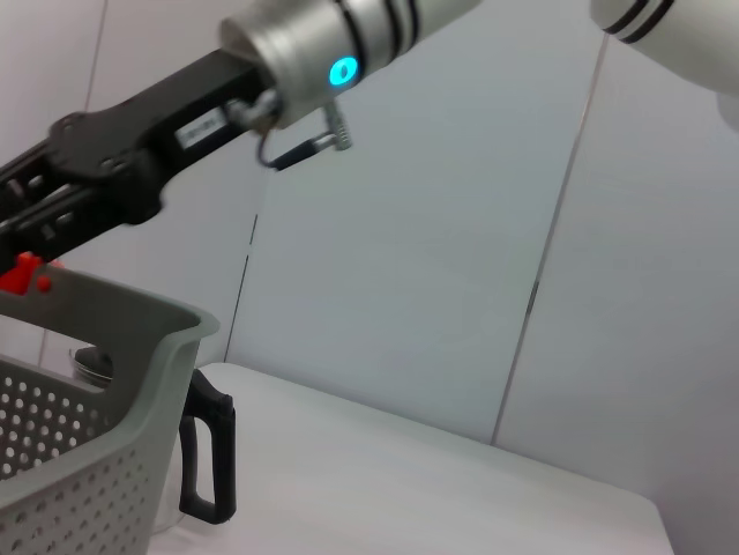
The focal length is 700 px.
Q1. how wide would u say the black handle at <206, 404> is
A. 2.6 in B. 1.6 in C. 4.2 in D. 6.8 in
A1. B

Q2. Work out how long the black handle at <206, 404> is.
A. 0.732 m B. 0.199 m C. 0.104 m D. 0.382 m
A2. C

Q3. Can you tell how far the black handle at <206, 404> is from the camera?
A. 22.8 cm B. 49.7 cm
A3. B

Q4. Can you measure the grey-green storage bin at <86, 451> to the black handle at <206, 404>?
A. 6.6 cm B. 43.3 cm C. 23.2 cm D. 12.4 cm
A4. C

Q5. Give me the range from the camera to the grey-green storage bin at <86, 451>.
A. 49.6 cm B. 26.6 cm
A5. B

